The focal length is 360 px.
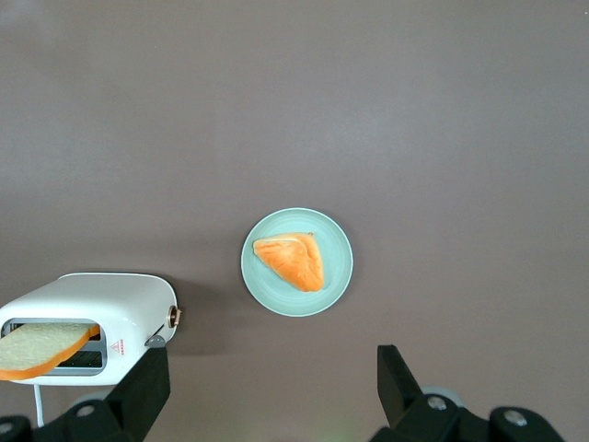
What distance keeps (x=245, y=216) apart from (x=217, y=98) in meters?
0.21

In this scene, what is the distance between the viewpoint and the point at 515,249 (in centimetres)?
65.9

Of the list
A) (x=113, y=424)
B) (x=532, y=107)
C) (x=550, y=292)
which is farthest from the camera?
(x=550, y=292)

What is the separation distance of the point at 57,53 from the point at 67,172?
0.20m

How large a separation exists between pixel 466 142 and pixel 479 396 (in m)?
0.49

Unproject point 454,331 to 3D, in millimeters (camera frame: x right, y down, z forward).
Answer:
(299, 210, 677)

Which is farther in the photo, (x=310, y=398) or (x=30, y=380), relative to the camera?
(x=310, y=398)

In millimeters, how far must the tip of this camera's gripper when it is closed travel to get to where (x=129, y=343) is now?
441

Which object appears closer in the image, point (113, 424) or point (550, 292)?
point (113, 424)

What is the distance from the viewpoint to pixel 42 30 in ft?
1.99

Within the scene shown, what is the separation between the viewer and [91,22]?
0.60 metres

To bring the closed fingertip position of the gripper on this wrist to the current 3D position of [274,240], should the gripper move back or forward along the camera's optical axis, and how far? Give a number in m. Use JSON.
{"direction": "forward", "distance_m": 0.472}

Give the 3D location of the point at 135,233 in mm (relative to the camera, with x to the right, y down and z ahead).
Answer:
(-299, 21, 650)

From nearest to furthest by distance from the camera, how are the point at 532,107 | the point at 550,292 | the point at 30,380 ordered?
the point at 30,380, the point at 532,107, the point at 550,292

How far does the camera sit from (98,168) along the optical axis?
63.5 centimetres

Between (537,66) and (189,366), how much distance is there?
84.5 centimetres

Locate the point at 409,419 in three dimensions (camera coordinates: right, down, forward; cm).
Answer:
(2.8, 5.0, 8.9)

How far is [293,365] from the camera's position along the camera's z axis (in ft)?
2.24

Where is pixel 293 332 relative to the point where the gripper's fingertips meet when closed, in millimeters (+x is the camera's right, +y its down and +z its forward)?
(-1, 158, 521)

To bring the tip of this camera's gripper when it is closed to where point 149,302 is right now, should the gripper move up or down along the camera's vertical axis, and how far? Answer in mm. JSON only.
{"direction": "down", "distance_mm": 76}

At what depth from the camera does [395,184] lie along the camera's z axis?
2.108 feet

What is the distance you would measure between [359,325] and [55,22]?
2.502 ft

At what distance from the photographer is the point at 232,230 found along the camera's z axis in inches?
25.61

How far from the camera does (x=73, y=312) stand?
1.649 ft

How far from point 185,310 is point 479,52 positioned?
2.325ft

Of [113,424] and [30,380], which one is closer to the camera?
[113,424]

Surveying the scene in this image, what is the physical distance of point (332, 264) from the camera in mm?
649
